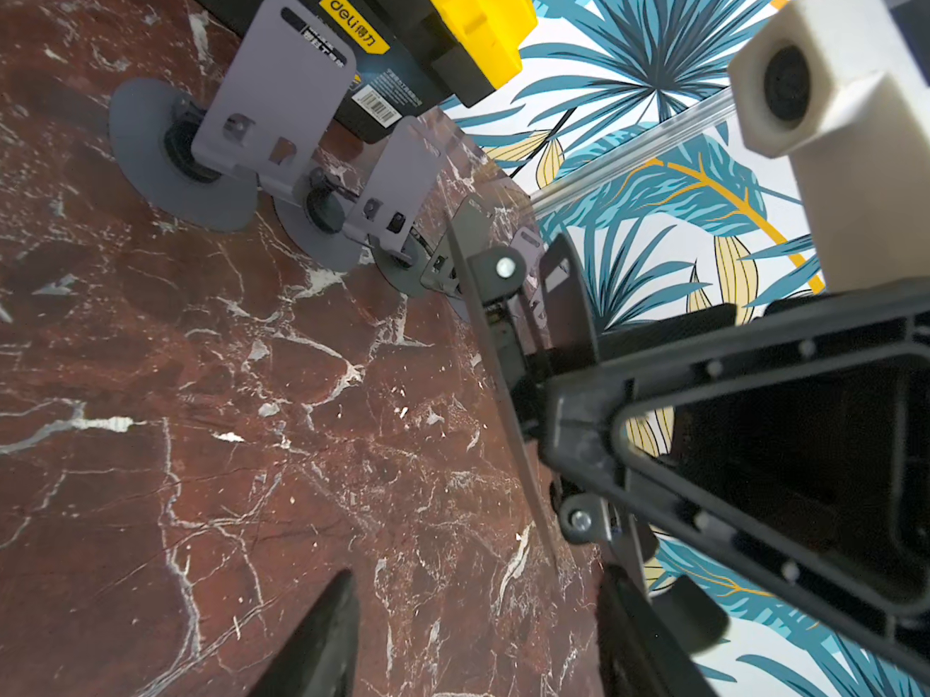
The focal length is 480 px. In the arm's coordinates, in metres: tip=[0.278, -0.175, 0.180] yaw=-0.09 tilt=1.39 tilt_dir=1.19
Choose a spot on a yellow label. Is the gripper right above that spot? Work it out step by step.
Yellow label: pixel (335, 3)
Spot straight below the gripper: (53, 669)
Error right in the image ~ -0.055 m (measured parallel to the ground, though from here the point appears right of the landing spot)
Error up in the image ~ 0.336 m
Image right, in the arm's axes = (cos(yaw), sin(yaw)) = (cos(-0.09), sin(-0.09)) = (0.996, -0.090)
Image up, in the arm's axes = (-sin(yaw), cos(yaw)) = (0.090, 0.996)
Move = error right * image right + error up * image up = -0.055 * (0.996, -0.090) + 0.336 * (0.090, 0.996) = (-0.025, 0.340) m
Goal = tip + move = (0.278, -0.175) + (-0.025, 0.340) = (0.253, 0.165) m
Length of the move = sqrt((-0.025)**2 + 0.340**2) = 0.341 m
Lined up (within 0.02 m)? 0.341 >= 0.02, so no
